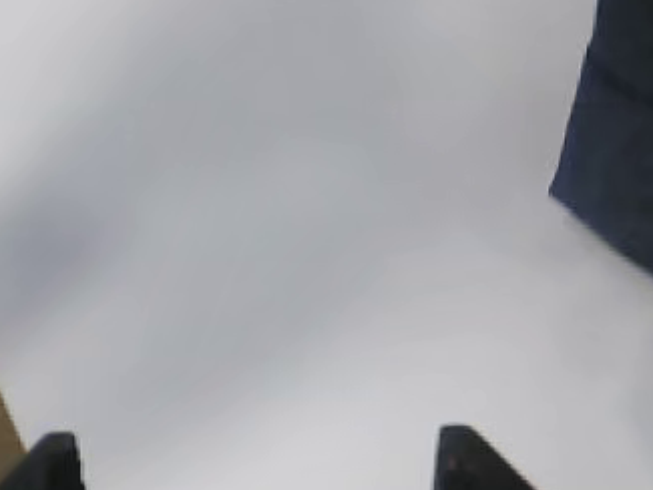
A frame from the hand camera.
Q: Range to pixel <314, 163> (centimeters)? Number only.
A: 34
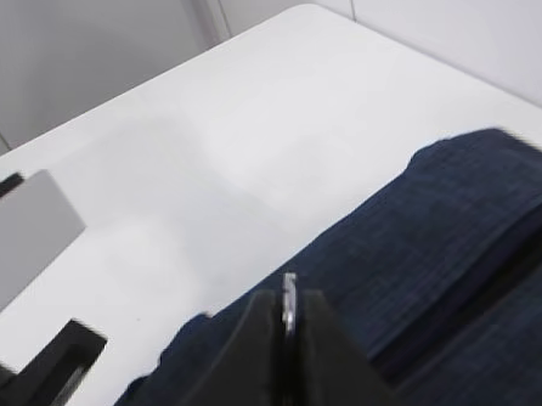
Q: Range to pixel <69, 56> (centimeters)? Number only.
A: 109
